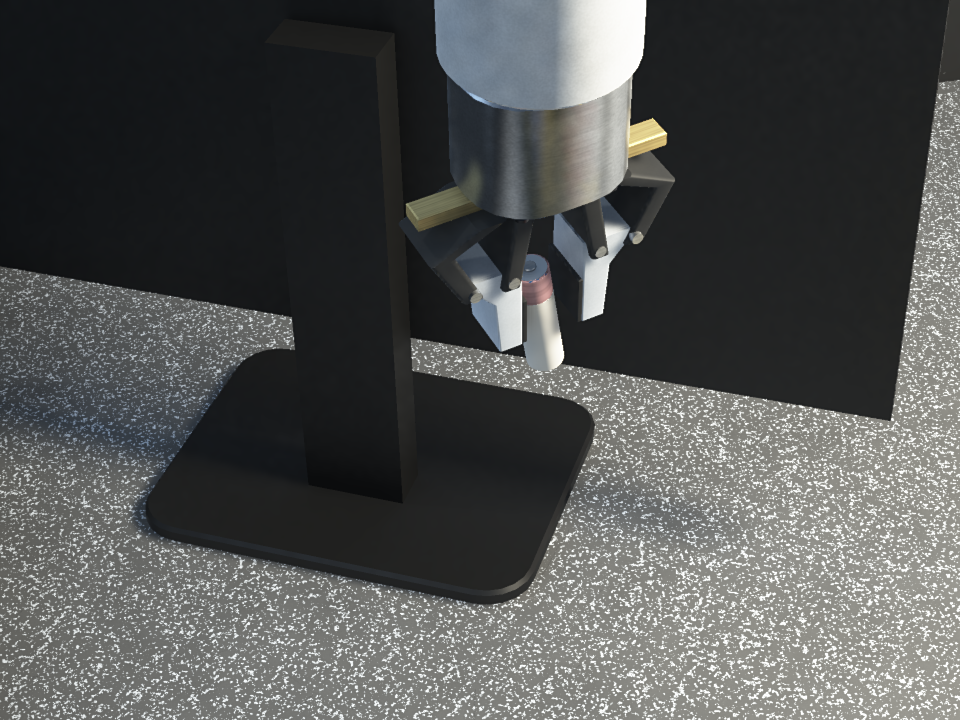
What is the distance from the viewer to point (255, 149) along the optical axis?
0.951m

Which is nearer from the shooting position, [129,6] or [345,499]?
[129,6]

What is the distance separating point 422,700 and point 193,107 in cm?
31.5

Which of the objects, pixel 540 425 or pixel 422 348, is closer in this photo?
pixel 540 425

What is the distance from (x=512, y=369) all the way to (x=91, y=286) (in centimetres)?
28.5

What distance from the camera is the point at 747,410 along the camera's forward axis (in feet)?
3.614

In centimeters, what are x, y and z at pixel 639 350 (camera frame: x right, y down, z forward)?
(8.0, -0.5, 95.1)

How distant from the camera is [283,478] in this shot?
104.6cm

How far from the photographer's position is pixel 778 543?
1010 millimetres

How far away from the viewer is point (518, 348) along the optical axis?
974 mm

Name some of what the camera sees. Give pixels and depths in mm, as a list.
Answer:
- battery (541,316): 692 mm

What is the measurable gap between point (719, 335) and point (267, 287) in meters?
0.242

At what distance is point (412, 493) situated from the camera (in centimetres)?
103.4

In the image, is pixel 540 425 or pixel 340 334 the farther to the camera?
pixel 540 425

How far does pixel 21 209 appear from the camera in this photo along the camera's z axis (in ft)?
3.359

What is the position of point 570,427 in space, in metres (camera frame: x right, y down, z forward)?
(0.051, 0.038, 1.077)

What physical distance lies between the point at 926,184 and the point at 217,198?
0.543m

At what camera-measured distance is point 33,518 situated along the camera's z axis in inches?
40.92
